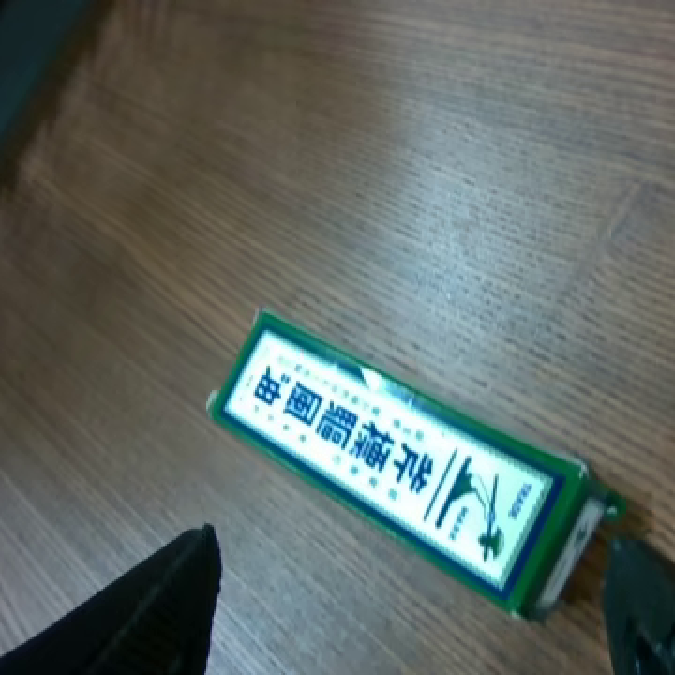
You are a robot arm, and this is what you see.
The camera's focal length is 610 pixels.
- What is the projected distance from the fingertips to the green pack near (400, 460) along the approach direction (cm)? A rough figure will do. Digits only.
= 4
